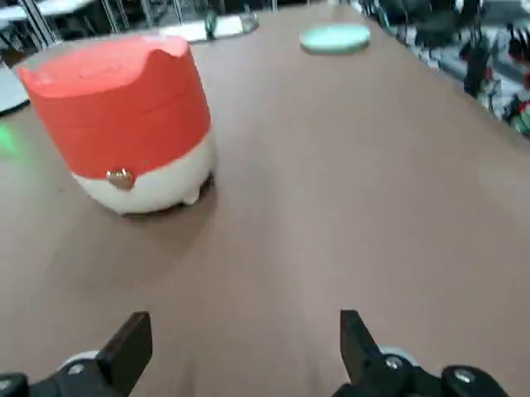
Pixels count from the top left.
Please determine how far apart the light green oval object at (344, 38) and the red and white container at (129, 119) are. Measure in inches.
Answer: Around 26.9 inches.
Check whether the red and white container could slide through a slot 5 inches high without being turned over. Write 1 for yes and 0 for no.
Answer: 0
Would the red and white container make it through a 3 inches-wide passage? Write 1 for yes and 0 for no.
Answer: 0
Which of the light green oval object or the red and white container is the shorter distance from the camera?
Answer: It's the red and white container.
